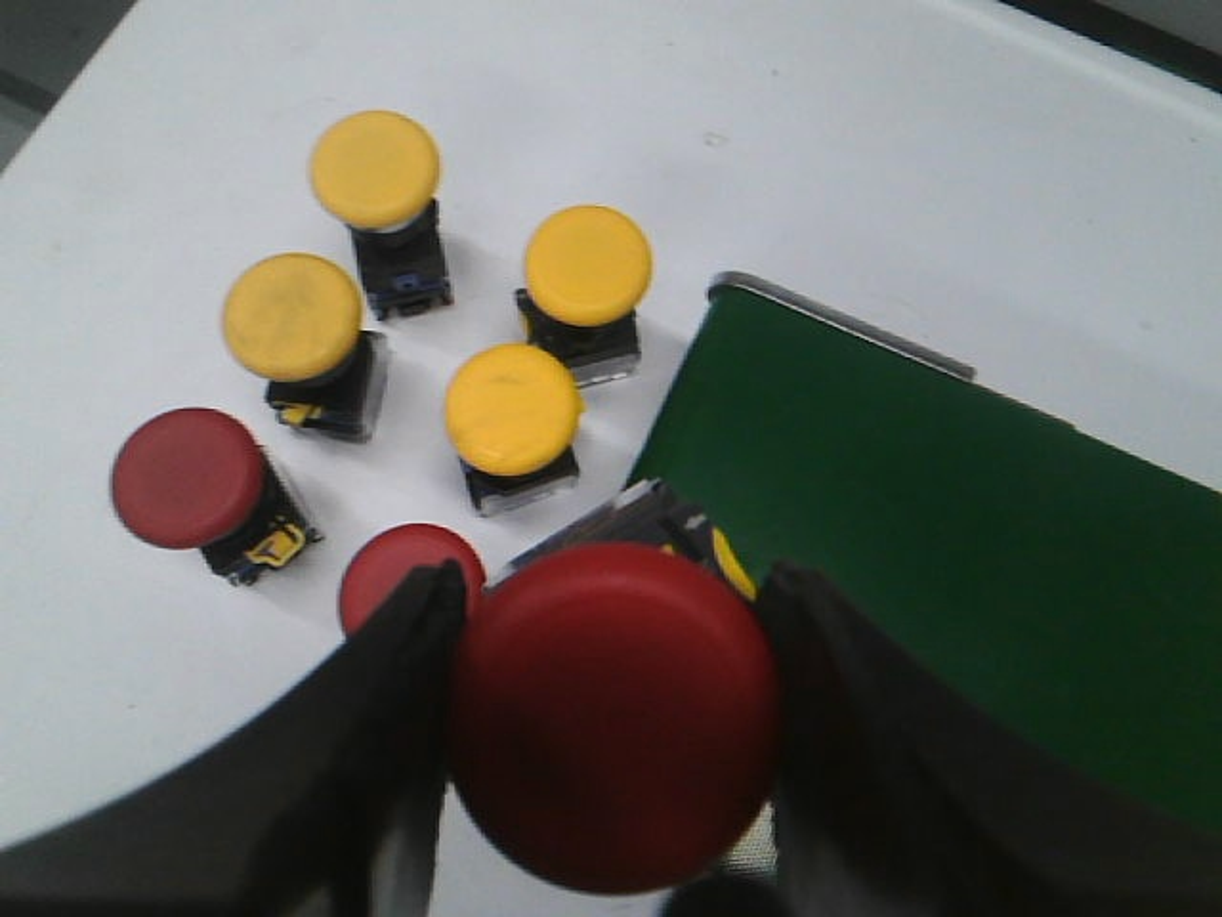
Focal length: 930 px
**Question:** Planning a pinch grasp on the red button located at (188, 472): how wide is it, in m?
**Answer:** Roughly 0.038 m

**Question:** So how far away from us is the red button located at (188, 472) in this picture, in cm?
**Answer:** Roughly 25.0 cm

